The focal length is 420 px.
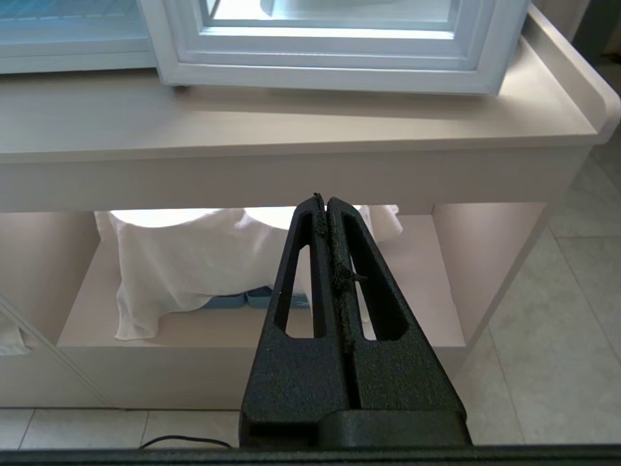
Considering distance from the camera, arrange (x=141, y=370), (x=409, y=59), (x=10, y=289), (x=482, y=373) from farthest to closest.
1. (x=482, y=373)
2. (x=141, y=370)
3. (x=10, y=289)
4. (x=409, y=59)

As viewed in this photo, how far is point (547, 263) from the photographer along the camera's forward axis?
4.586 ft

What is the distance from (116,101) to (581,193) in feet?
5.34

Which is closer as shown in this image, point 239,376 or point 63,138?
point 63,138

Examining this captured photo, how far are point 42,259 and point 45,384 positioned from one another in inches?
15.21

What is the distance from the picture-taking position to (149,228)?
713 millimetres

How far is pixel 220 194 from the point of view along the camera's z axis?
491 millimetres

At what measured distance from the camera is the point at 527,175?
1.579 feet

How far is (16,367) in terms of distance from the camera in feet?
2.94

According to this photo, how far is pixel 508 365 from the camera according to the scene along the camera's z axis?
3.933 feet

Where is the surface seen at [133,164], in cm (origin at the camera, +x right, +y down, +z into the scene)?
(-19.4, -7.5, 45.4)

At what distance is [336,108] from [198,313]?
0.56 metres

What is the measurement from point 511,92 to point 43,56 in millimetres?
561

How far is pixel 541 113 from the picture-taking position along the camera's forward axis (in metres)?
0.46

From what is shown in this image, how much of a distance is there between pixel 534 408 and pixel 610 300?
0.45 m

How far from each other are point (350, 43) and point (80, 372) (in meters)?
0.90

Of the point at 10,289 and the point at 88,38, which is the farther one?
the point at 10,289

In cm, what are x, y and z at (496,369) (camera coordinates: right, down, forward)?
(51.4, 37.8, 119.1)

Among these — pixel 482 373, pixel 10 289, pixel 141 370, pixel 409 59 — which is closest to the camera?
pixel 409 59

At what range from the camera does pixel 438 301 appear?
0.88m

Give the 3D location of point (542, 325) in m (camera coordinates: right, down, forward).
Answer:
(0.680, 0.272, 1.270)

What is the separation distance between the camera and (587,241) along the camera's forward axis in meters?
1.45
